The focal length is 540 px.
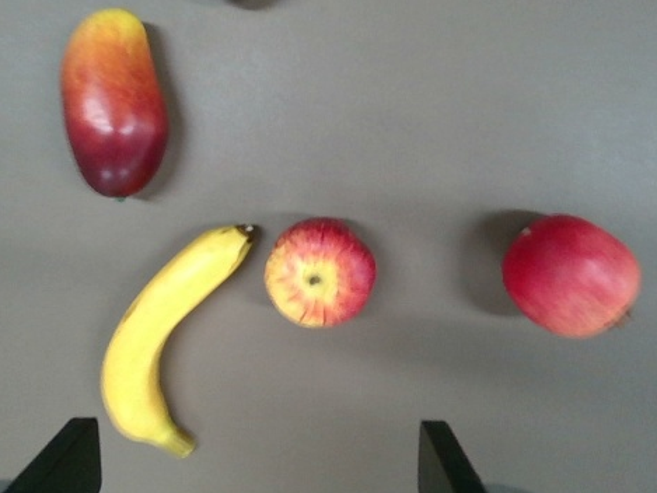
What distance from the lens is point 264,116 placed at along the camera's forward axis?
385 mm

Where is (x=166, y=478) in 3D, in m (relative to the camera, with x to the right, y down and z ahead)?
(-0.134, 0.191, 0.438)

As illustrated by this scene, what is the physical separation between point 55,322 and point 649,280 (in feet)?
1.473

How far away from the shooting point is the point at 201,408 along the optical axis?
427mm

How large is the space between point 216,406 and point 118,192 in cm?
18.6

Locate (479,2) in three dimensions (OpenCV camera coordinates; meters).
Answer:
(0.102, -0.165, 0.371)

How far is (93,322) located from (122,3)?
0.239 meters

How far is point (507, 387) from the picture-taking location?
0.422 m

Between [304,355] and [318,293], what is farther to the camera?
[304,355]

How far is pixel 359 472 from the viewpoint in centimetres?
43.6

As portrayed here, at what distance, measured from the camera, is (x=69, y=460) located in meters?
0.126

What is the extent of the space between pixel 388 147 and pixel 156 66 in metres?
0.176

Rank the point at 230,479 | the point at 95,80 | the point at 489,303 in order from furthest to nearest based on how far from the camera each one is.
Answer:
the point at 230,479
the point at 489,303
the point at 95,80

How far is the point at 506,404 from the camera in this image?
1.392 ft

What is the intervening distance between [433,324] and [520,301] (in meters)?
0.076

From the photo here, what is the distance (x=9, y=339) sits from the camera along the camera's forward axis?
0.417 meters

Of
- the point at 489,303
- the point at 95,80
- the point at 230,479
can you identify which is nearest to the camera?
the point at 95,80

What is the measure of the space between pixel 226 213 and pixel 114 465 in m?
0.233

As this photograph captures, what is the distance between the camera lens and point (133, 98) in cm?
33.5

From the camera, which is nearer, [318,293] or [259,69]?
[318,293]

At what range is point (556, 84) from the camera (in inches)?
15.01

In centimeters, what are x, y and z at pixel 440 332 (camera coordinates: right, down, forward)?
(8.3, 6.5, 41.4)
